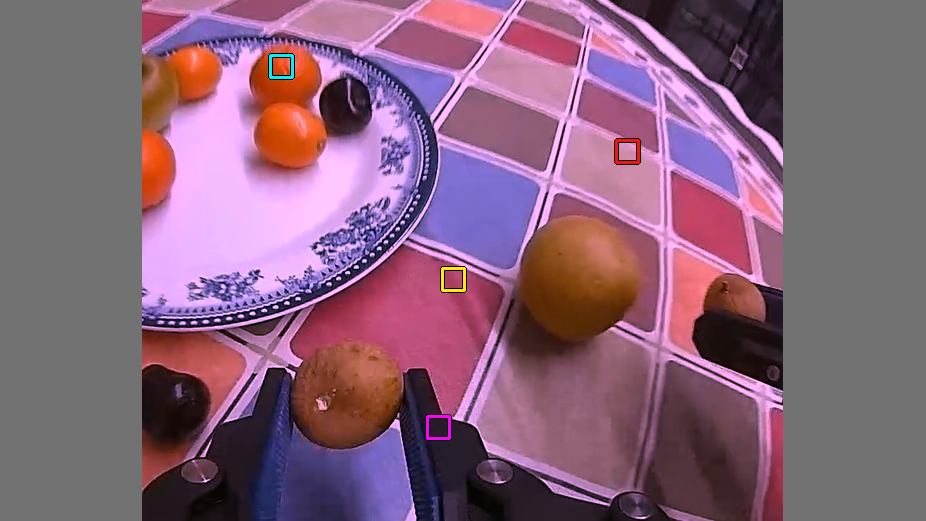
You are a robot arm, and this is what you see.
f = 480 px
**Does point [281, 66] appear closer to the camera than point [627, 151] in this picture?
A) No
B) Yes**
B

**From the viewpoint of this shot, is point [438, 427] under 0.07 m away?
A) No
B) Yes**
A

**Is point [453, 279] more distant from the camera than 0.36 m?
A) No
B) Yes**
A

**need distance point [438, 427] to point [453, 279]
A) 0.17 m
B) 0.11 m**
B

